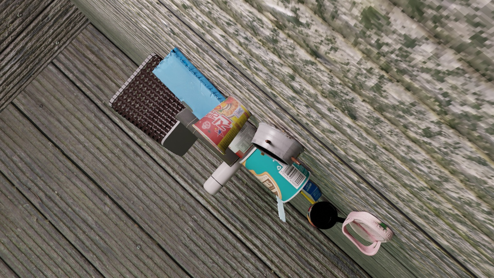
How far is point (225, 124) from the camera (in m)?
0.766
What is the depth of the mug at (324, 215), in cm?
109.0
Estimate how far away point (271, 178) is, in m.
0.807
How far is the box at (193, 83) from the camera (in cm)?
86.8
